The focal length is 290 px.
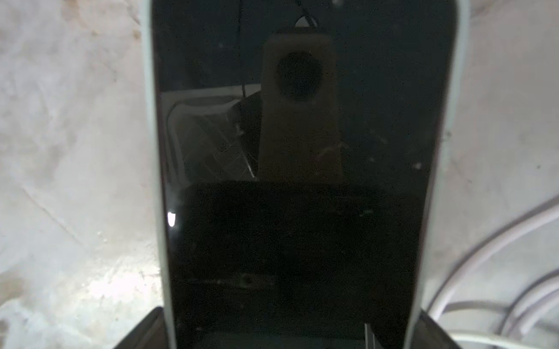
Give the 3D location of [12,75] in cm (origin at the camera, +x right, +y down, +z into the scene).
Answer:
(-9.1, -3.2, 9.9)

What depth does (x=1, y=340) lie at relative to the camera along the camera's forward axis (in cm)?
11.9

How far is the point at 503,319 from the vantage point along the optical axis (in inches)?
5.03

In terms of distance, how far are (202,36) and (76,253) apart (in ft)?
0.297

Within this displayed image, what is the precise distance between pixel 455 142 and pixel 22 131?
159mm

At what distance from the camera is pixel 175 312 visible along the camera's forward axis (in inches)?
3.69

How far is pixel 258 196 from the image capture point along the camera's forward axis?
0.087 meters

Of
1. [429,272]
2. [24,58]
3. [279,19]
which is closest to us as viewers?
[279,19]

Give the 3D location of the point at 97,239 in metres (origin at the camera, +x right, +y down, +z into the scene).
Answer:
(-0.068, 0.022, 0.112)

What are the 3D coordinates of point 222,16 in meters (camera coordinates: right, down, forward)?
(-0.016, -0.041, 0.078)

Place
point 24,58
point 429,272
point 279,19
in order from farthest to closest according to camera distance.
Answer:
1. point 429,272
2. point 24,58
3. point 279,19

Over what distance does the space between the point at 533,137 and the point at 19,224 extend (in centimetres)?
19.9

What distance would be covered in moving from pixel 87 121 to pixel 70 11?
1.35 inches

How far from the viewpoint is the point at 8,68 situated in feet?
0.324

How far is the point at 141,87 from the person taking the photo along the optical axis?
0.334ft

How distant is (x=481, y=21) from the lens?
101mm

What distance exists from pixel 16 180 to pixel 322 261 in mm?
111

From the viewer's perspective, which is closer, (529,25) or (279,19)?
(279,19)

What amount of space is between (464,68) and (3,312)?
19.5 cm

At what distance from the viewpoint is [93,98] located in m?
0.102

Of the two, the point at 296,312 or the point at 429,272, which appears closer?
the point at 296,312

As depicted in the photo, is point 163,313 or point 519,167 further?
point 519,167

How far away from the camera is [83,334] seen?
0.120m
